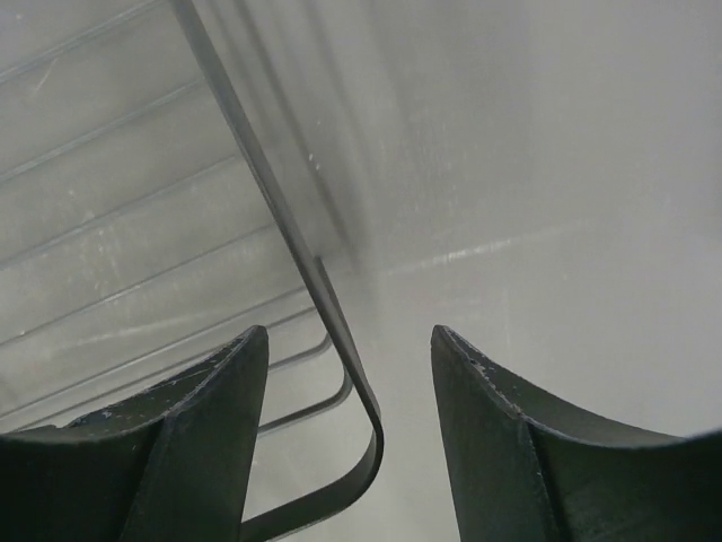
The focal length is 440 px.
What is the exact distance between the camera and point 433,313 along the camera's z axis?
8.78 inches

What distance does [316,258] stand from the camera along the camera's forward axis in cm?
21.2

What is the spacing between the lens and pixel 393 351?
0.750 ft

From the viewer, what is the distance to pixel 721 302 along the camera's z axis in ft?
0.745

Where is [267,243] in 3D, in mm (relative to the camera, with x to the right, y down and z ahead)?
(-44, -15, 208)

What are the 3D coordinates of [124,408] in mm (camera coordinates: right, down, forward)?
(-44, 25, 81)

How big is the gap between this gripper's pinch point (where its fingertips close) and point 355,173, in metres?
0.083

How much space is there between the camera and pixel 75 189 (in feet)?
0.647

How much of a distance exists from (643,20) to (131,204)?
0.237 m

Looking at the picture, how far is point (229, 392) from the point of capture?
0.101 meters

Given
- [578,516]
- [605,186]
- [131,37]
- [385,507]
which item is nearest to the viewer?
[578,516]

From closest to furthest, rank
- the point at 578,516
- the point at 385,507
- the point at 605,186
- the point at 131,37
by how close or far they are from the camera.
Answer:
1. the point at 578,516
2. the point at 131,37
3. the point at 605,186
4. the point at 385,507

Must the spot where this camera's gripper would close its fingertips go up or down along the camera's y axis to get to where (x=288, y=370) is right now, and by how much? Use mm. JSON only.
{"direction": "down", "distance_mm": 30}

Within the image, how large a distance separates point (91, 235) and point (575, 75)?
0.754 feet

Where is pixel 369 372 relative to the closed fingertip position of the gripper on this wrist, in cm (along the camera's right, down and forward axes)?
(0.8, 3.1, 8.3)

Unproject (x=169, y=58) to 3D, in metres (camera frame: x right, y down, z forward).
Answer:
(-0.080, -0.090, 0.183)

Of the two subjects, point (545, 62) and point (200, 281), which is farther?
point (200, 281)

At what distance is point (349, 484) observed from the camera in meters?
0.244

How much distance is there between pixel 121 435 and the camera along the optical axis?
6.1 centimetres

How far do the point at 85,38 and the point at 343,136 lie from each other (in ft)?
0.369

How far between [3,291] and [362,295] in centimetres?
17.3

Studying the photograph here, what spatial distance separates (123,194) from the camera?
199mm

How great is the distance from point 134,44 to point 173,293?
0.358 ft

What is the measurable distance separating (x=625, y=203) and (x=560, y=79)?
0.221 ft

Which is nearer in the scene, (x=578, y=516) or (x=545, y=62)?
(x=578, y=516)

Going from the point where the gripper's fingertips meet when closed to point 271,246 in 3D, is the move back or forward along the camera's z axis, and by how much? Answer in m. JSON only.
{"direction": "forward", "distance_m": 0.060}

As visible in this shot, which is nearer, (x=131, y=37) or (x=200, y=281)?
(x=131, y=37)
